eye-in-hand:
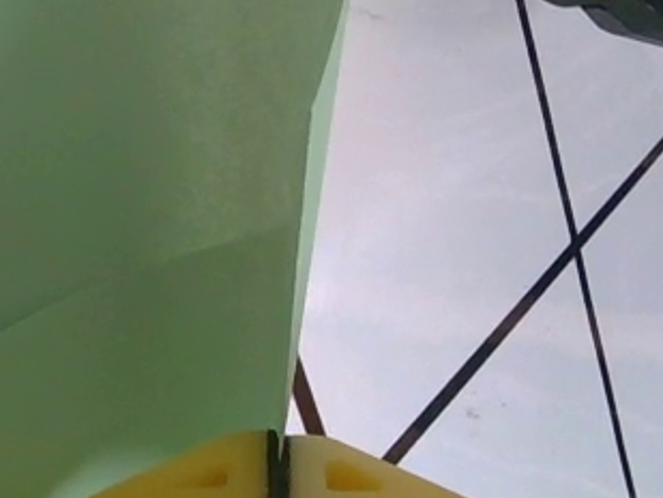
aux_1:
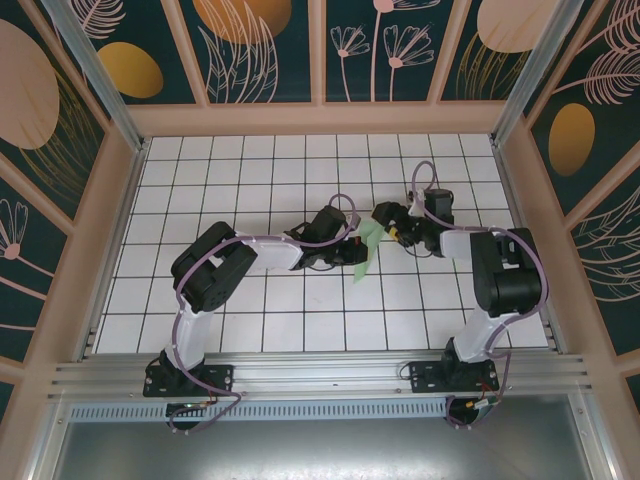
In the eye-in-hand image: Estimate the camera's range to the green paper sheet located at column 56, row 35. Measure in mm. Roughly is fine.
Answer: 97 mm
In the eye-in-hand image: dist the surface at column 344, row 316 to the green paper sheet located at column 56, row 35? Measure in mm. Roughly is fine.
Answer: 73 mm
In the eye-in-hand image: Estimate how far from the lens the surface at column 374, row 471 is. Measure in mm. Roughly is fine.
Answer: 84 mm
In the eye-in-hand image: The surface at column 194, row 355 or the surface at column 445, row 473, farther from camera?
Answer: the surface at column 445, row 473
